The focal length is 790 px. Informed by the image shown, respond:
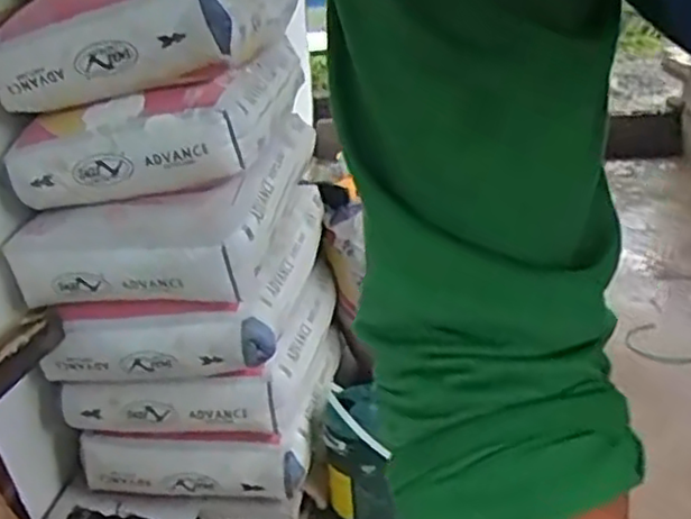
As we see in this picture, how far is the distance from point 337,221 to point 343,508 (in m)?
0.517

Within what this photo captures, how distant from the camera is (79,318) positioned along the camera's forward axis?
44.79 inches

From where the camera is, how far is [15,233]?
1152mm

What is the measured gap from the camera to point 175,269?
108.6 cm

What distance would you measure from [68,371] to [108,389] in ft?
0.219

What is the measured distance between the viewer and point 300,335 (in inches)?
53.09

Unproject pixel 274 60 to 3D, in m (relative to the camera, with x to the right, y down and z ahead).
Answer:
(-0.121, -0.337, 1.325)

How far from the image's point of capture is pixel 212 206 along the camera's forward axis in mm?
1072

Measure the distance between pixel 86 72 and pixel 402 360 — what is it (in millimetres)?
861

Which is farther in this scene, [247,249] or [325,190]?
[325,190]

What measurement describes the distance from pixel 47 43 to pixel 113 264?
30.8 cm

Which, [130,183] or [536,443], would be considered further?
[130,183]

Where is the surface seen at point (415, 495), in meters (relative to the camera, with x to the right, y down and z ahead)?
(0.025, 0.086, 0.290)

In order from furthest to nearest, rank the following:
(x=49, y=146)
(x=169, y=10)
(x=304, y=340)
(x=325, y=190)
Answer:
(x=325, y=190) → (x=304, y=340) → (x=49, y=146) → (x=169, y=10)

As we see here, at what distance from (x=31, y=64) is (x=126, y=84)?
122 millimetres

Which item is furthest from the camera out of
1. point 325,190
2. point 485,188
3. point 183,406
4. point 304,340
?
point 325,190

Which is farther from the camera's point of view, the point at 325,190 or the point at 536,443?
the point at 325,190

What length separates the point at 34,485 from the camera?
1290 millimetres

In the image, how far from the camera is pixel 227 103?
1.040 meters

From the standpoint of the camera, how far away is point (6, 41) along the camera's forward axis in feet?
3.306

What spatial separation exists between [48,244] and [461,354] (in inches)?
38.09

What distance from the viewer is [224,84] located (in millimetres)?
1088

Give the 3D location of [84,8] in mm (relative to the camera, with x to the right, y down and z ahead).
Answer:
(-332, -319, 981)
